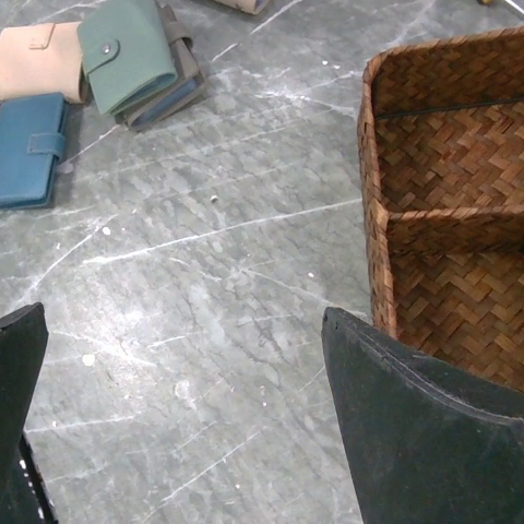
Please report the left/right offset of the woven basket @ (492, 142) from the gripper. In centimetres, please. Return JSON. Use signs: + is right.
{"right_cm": 21.1}
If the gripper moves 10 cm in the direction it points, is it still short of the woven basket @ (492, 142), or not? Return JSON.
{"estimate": true}
